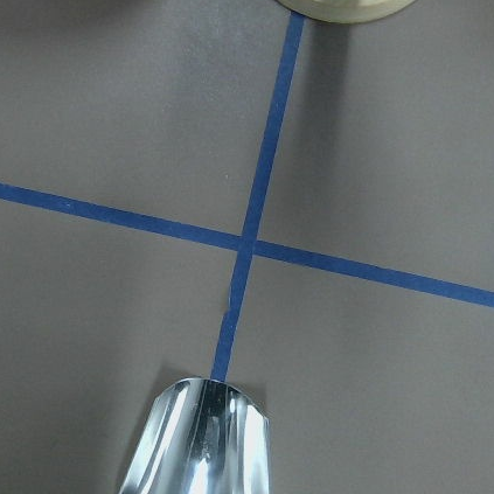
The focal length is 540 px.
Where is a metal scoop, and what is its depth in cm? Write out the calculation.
Pixel: (195, 491)
Opposite edges: (131, 464), (268, 464)
Apparent size = 268 − 131 = 137 px
Real size ≈ 8.3 cm
Depth = focal length × real size ÷ apparent size = 540 × 8.3 ÷ 137 = 32.7 cm
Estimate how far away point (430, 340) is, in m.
0.348
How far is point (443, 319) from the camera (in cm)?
34.9
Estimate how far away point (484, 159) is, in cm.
35.5
